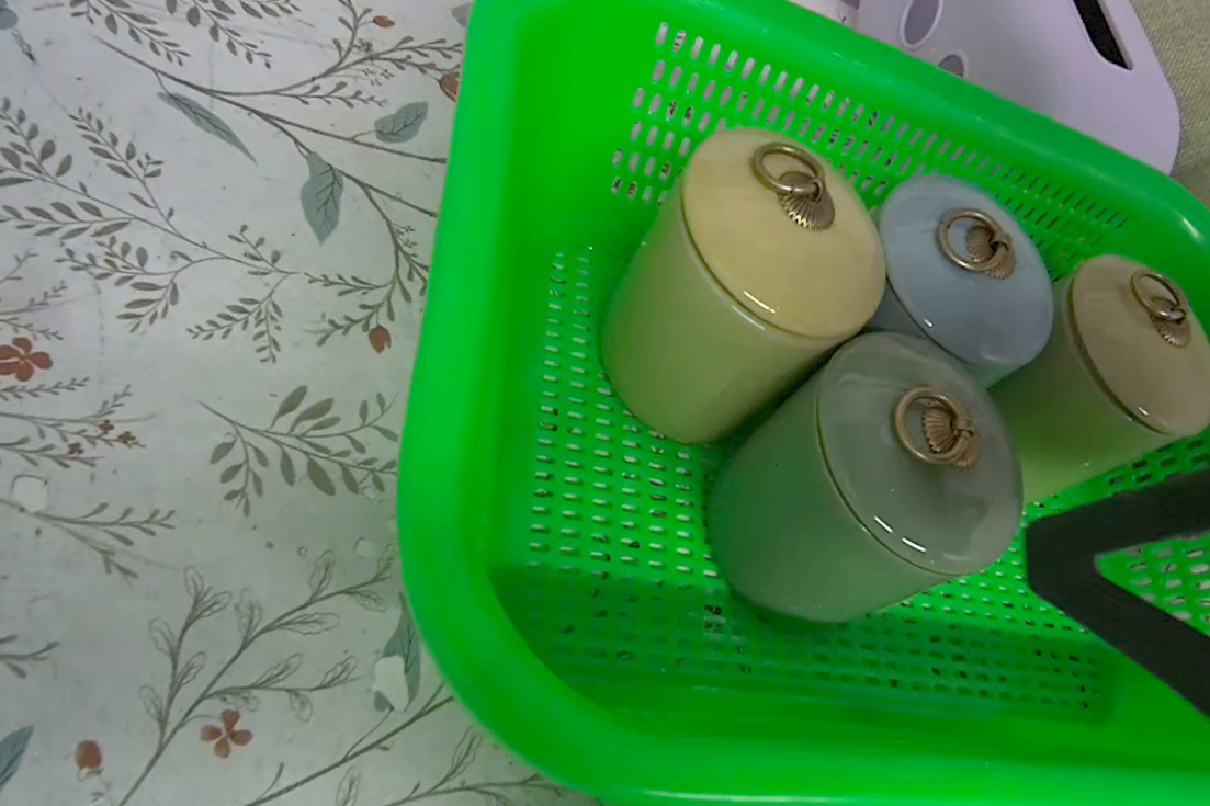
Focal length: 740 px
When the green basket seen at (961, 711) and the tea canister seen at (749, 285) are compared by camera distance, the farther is the green basket.
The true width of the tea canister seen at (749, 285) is 7.1 cm.
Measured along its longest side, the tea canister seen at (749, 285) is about 10.9 cm.
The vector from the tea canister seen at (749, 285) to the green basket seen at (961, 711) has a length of 19.2 cm.
